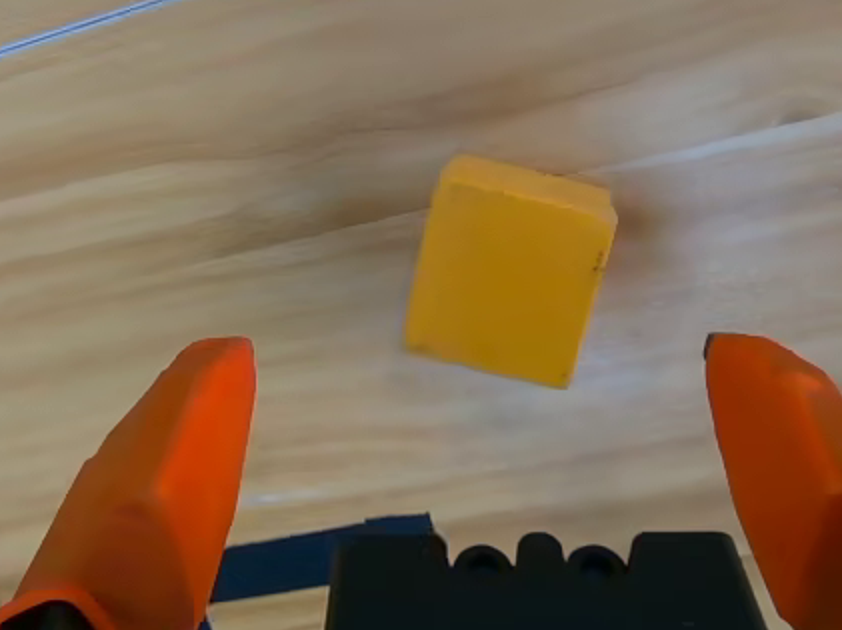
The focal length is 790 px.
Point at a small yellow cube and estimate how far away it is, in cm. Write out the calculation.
Location: (509, 271)
Opposite edges: (420, 248), (597, 291)
Span in the image = sqrt((597 - 420)^2 + (291 - 248)^2) = 182 px
True span: about 3.8 cm
Depth = focal length * true span / span in the image = 790 * 3.8 / 182 = 16.5 cm
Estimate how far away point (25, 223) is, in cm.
21.6
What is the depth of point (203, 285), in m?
0.216
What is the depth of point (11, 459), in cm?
24.2
